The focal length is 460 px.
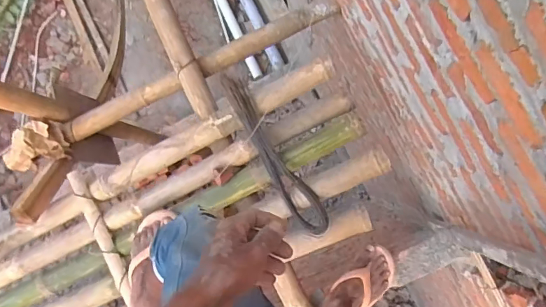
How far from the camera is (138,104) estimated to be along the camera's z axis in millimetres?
1256

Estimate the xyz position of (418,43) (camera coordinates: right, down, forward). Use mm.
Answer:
(236, -177, 743)

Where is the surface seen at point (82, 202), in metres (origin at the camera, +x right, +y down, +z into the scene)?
(-0.467, 0.119, 1.124)

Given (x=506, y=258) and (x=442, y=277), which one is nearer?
(x=506, y=258)

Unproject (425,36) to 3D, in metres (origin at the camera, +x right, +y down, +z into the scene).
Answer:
(0.233, -0.179, 0.702)

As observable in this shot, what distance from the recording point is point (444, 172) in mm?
971

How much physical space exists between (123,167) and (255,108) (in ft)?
1.163

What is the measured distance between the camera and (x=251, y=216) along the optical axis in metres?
0.495

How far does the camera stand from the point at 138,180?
1.121 metres

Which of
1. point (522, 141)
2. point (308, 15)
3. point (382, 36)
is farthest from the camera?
point (308, 15)

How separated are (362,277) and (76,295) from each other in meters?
0.710

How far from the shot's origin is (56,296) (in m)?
1.162

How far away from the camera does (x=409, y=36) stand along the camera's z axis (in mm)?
770

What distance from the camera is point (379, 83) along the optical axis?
1194 mm

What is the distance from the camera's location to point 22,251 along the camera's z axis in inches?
45.57

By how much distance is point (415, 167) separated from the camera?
4.020ft

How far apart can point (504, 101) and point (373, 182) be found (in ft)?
7.745

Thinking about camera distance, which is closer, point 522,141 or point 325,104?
point 522,141

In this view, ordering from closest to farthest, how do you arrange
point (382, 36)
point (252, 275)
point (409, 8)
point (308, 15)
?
point (252, 275) → point (409, 8) → point (382, 36) → point (308, 15)

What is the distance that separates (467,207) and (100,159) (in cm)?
112.4

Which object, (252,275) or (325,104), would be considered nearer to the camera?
(252,275)

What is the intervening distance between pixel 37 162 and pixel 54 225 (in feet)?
0.786

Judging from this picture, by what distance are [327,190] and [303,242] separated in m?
0.136
